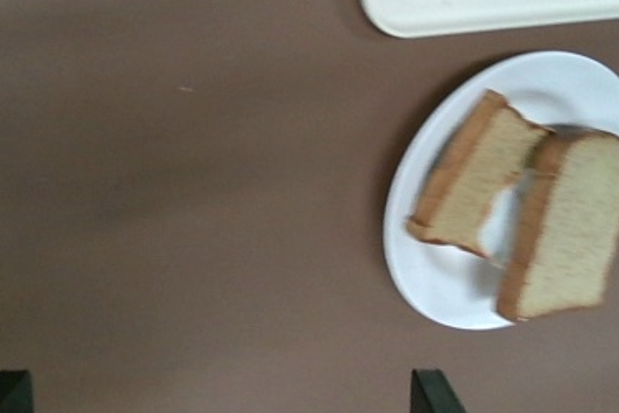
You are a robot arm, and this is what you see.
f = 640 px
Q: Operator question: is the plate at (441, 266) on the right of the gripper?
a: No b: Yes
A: b
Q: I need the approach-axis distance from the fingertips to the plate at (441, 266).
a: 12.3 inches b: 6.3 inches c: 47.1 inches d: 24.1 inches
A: a
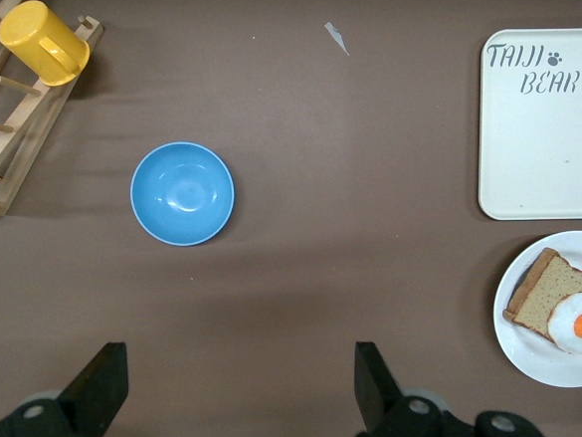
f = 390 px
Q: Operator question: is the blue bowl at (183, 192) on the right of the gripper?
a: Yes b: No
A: b
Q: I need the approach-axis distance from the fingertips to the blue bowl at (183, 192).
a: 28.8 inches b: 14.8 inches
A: b
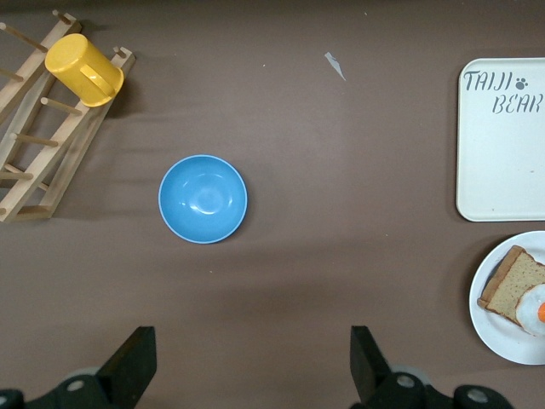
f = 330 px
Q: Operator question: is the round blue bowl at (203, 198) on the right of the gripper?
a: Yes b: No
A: b
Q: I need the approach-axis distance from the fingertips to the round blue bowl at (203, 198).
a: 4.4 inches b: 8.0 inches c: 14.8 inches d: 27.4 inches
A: c
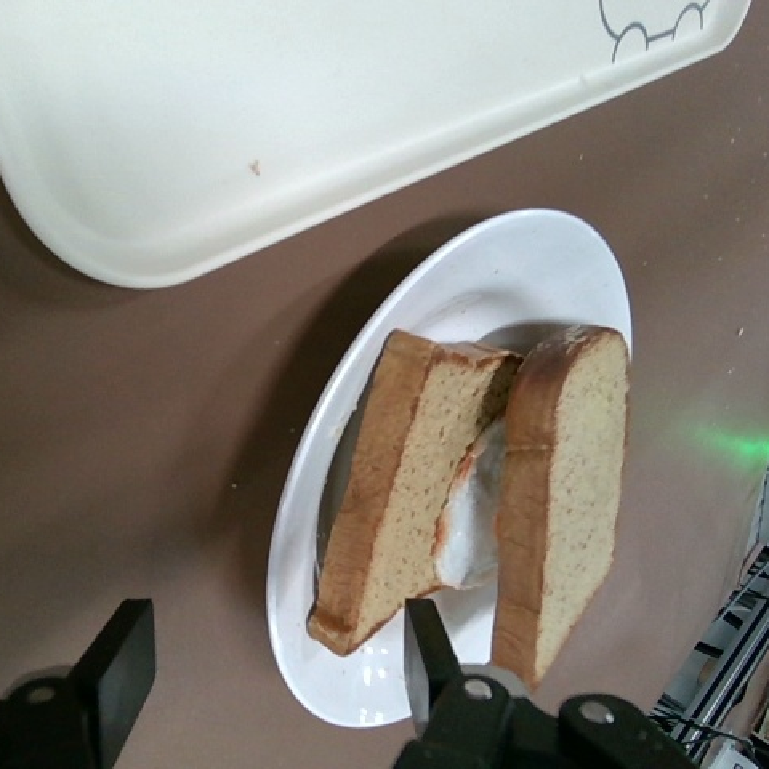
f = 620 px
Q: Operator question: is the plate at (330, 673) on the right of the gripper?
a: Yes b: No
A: a
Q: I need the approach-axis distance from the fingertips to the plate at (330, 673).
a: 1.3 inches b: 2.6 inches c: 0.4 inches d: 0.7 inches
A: b
